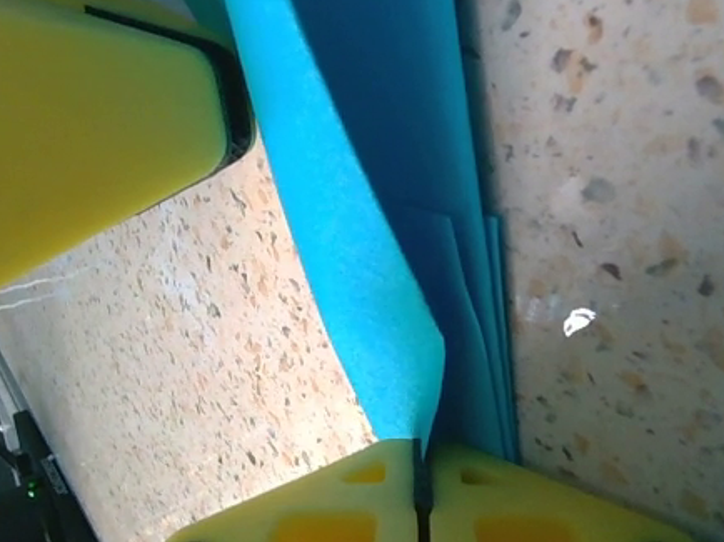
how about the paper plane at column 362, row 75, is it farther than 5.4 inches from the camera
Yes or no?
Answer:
No
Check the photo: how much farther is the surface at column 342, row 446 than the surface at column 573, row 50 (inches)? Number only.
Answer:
2.4
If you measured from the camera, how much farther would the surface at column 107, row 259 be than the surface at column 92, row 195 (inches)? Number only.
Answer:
5.9
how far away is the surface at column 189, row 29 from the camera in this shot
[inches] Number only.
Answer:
3.6
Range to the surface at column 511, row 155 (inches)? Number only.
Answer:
2.8
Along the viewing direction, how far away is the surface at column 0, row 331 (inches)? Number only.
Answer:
21.5
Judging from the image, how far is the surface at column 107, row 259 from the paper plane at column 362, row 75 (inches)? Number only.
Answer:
6.7
